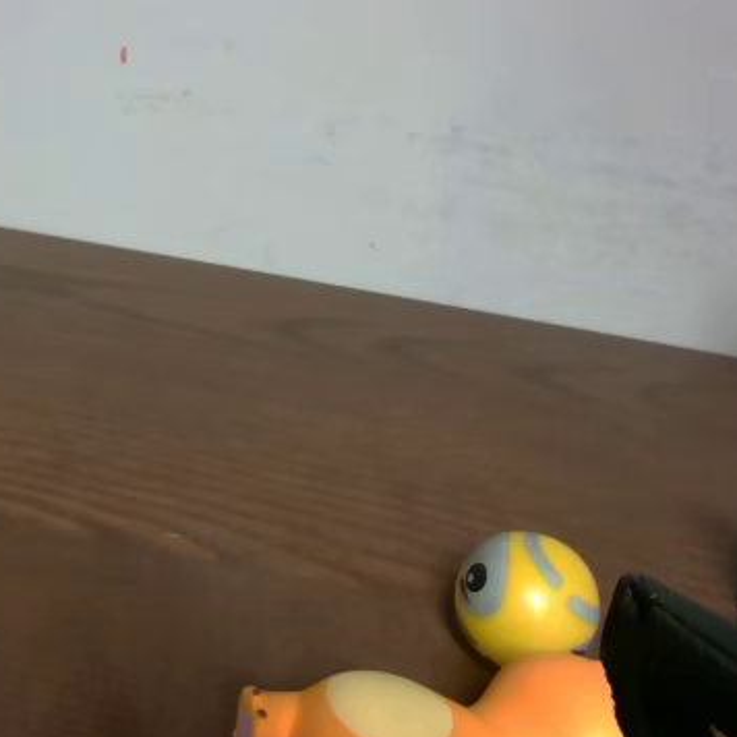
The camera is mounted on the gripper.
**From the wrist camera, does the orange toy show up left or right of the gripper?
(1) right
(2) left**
1

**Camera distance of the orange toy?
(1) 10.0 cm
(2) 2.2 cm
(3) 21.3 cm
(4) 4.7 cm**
3

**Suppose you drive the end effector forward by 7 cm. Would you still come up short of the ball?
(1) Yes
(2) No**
1

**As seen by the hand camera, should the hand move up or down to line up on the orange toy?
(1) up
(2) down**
2

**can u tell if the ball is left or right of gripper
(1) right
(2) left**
1

